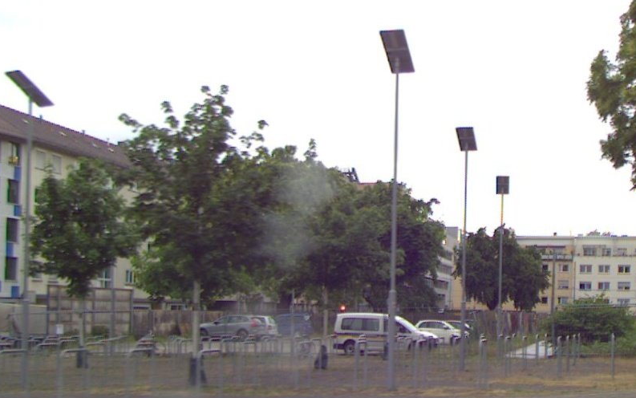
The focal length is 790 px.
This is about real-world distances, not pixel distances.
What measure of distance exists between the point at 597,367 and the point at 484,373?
3.38 m

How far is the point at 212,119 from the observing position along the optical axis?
16208mm

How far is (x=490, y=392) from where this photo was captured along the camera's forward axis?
495 inches

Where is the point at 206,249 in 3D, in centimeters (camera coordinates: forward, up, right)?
(1628, -102, -221)

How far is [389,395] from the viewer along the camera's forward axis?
13.1 metres

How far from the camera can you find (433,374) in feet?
56.7

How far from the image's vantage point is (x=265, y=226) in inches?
703

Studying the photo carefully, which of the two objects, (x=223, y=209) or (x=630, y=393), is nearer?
(x=630, y=393)

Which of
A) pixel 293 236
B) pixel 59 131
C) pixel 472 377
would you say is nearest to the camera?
pixel 472 377

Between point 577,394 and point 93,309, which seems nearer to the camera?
point 577,394

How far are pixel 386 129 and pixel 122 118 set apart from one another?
233 inches

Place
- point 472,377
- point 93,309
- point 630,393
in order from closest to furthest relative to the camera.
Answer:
point 630,393
point 472,377
point 93,309

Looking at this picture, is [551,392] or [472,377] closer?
[551,392]

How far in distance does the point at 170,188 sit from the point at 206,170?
1.11 m

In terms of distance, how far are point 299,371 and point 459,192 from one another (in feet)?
23.4

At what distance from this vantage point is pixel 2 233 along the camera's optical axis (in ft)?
199

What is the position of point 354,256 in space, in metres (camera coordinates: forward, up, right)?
(23.78, -1.66, 1.13)

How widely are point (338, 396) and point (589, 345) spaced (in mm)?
19109

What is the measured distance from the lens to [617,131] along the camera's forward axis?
18.5m

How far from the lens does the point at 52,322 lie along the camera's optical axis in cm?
4285

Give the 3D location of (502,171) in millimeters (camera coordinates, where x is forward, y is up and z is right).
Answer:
(29465, 1023, 6963)

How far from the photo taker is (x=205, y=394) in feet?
46.3

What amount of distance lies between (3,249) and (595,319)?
44.3 metres
